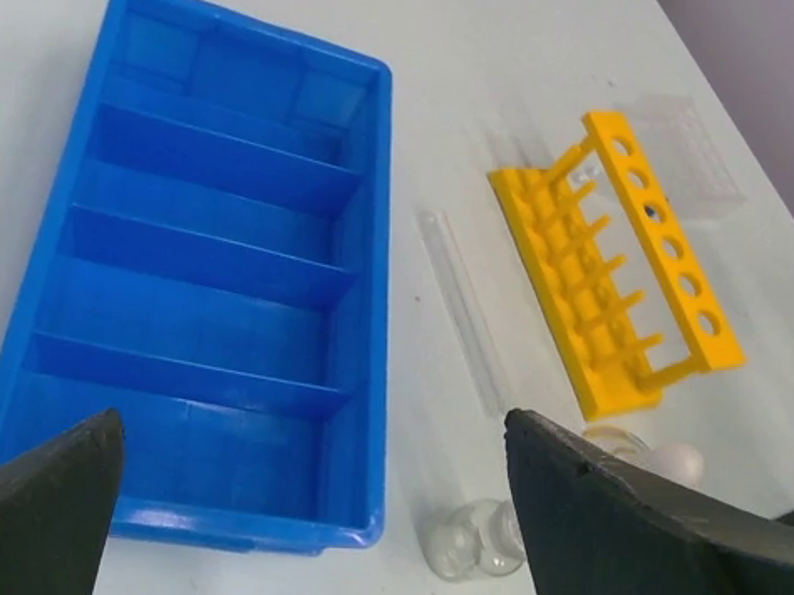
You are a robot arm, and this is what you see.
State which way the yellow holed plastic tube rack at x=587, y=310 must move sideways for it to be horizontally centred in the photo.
Left.
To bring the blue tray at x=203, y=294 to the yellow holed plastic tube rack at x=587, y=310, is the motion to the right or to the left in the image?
Right.
